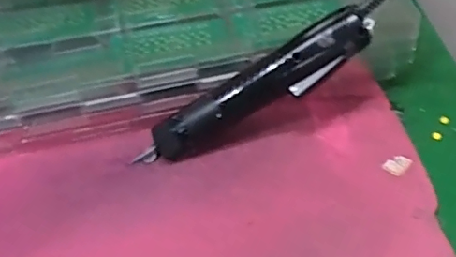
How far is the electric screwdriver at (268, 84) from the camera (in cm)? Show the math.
Opposite edges: (135, 163), (369, 16)
True span parallel to the image plane ≈ 22.9 cm
Span in the image = sqrt((369 - 135)^2 + (163 - 16)^2) = 276 px
Focal length ≈ 530 px
Distance = focal length * true span / span in the image = 530 * 22.9 / 276 = 44.0 cm
